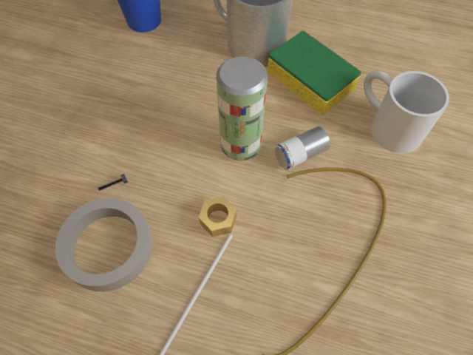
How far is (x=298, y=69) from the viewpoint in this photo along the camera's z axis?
21.98 inches

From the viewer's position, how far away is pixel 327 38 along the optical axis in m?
0.64

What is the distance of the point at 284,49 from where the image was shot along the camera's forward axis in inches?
22.67

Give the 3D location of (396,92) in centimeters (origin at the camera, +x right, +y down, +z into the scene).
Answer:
(20.2, -10.7, 52.7)

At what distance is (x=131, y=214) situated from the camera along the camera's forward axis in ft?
1.54

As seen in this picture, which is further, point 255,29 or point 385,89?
point 385,89

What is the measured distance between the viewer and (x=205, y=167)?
1.728 ft

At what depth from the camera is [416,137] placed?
50.4 centimetres

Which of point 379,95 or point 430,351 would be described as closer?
point 430,351

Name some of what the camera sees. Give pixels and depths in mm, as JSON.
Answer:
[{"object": "can", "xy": [241, 106], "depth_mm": 431}, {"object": "battery", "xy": [302, 147], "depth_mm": 503}]

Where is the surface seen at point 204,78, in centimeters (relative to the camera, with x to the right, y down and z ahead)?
(-4.6, -14.1, 59.7)

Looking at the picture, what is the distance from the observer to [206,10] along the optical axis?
0.67 m

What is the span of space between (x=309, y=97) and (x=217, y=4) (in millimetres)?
198

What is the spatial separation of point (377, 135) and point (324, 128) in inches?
2.69

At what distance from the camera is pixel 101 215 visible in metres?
0.49

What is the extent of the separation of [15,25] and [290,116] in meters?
0.45

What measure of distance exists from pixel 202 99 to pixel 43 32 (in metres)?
0.28

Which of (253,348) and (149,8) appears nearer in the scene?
(253,348)
